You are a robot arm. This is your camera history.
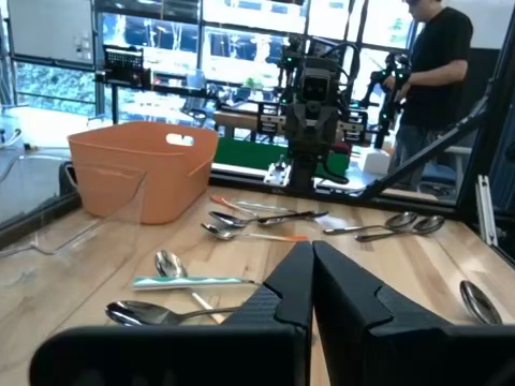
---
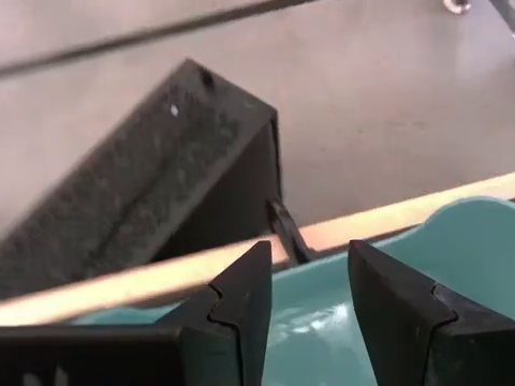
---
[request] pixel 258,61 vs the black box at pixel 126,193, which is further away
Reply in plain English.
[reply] Pixel 258,61 is the more distant one.
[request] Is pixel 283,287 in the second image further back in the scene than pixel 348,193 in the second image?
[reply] no
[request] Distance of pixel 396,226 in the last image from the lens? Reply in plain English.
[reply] 28.9 centimetres from the camera.
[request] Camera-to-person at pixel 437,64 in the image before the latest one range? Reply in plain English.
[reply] It's 204.5 centimetres away.
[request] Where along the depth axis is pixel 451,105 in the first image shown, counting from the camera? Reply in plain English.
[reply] It's about 205.9 centimetres away.
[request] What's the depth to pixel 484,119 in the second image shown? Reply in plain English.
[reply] I'd estimate 123.4 centimetres.
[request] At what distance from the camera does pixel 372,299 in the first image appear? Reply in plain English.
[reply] 6.6 centimetres.
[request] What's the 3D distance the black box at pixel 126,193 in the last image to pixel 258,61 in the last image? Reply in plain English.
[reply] roughly 98.9 centimetres
